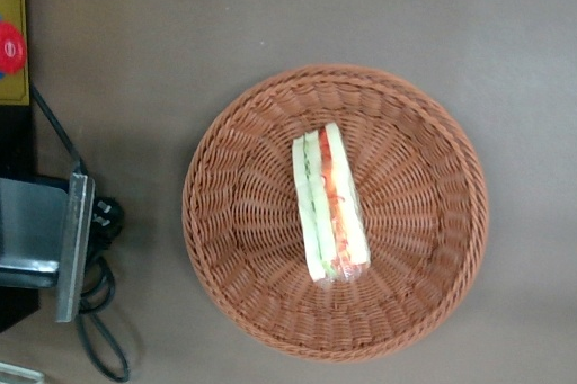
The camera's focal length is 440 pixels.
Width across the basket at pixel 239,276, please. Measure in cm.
Approximately 29.3 cm.
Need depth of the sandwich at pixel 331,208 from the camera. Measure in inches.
Approximately 14.5 in.
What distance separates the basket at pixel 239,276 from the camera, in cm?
Approximately 47.1 cm.
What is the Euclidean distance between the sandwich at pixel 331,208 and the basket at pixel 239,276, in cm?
Approximately 15.8 cm.
